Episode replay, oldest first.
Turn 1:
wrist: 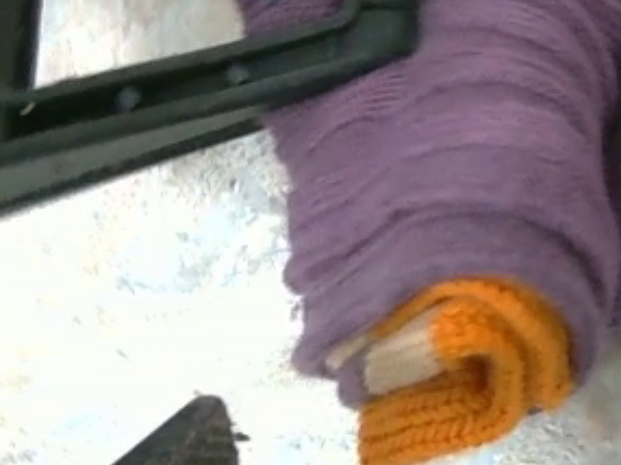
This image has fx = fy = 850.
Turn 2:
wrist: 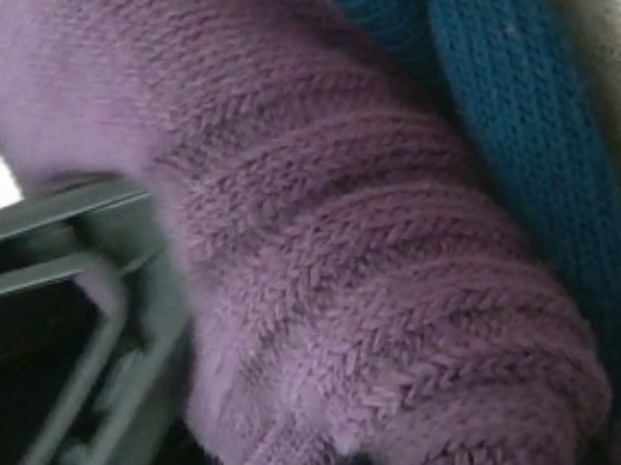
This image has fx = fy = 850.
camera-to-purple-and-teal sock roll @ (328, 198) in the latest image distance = 8 cm.
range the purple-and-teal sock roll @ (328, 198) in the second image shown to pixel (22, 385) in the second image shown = 7 cm.
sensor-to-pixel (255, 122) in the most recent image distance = 9 cm.
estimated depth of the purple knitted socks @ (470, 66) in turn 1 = 11 cm.
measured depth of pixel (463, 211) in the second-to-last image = 10 cm.
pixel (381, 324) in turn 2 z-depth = 8 cm.
